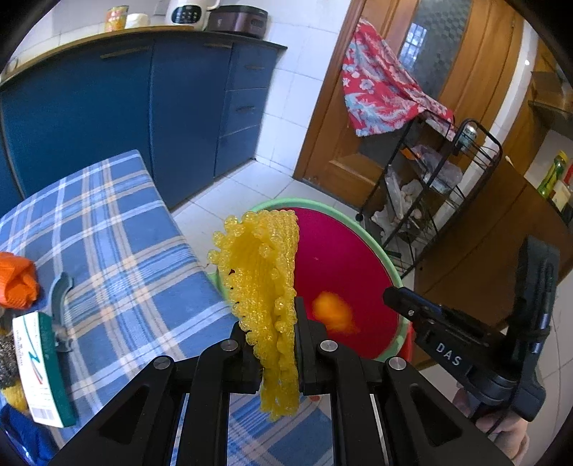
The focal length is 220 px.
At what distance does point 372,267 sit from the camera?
32.4 cm

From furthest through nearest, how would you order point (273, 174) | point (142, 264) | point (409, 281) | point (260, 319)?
point (273, 174) → point (409, 281) → point (142, 264) → point (260, 319)

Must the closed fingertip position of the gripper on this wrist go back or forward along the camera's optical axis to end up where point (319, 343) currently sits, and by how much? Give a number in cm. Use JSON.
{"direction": "back", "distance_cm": 5.3}

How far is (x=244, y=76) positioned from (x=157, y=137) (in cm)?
50.7

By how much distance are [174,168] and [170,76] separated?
39.0 centimetres

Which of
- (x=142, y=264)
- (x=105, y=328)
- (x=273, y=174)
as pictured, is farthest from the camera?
(x=273, y=174)

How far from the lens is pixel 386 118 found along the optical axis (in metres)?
0.736

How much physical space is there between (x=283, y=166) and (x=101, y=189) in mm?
1226

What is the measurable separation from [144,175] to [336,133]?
1.059m

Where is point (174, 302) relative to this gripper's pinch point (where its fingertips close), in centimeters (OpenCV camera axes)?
(-8.9, 1.3, 3.4)

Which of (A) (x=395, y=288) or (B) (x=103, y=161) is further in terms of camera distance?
(B) (x=103, y=161)

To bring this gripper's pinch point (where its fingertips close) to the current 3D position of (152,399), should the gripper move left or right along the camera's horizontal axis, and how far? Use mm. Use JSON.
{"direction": "left", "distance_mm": 37}

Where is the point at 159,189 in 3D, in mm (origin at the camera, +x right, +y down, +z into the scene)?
(-489, -224, 772)

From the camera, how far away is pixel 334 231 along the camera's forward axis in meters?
0.341

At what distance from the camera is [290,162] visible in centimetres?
130.3

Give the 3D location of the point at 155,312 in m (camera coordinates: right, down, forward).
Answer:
(-0.103, 0.055, 0.154)

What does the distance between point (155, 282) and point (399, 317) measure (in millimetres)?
277

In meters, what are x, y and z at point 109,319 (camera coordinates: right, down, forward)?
(-0.144, 0.062, 0.135)

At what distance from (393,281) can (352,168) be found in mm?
1019

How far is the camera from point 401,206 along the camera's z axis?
33.32 inches

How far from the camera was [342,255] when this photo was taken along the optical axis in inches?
14.11

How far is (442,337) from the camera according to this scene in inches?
3.82

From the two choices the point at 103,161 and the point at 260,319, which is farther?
the point at 103,161

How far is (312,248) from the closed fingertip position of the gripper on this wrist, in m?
0.246

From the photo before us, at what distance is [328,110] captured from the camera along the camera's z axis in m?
0.983

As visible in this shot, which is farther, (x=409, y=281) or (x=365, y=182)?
(x=365, y=182)

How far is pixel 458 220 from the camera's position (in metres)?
0.811
